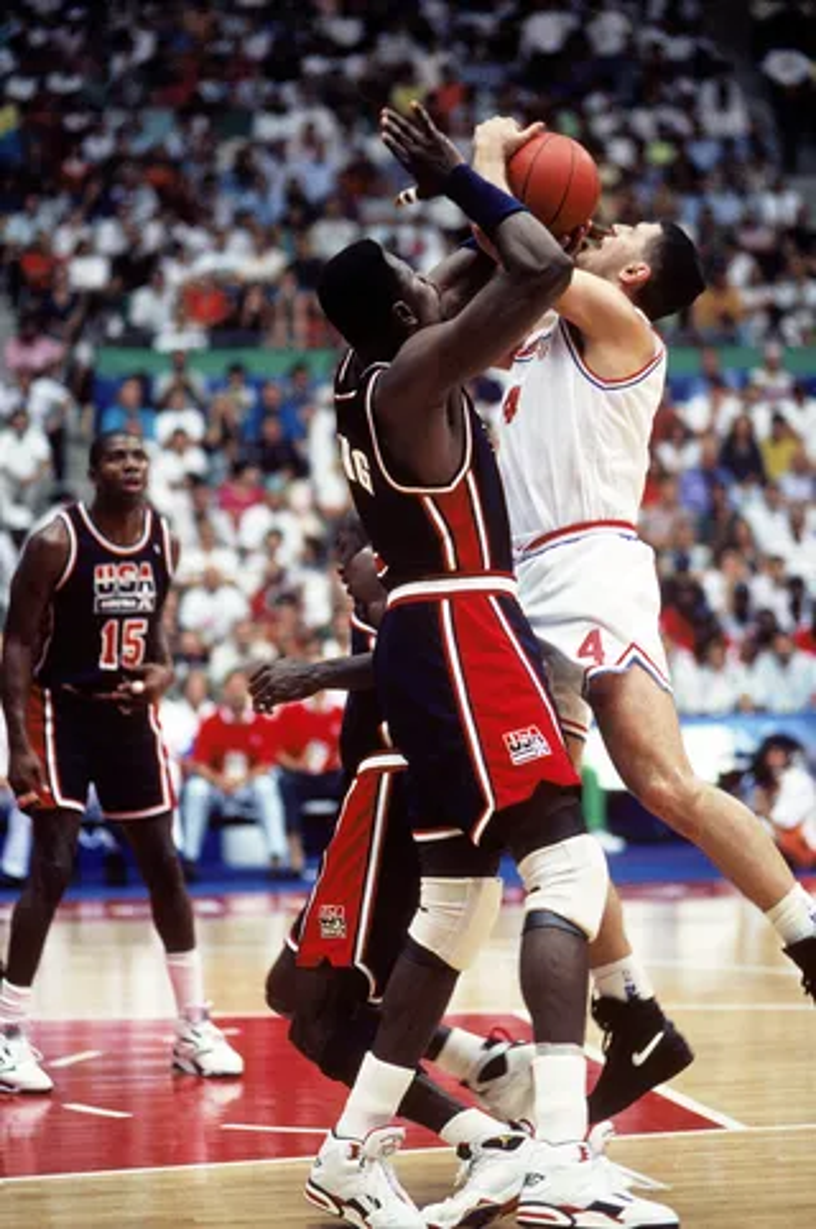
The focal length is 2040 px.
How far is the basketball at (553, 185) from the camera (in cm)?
476.2
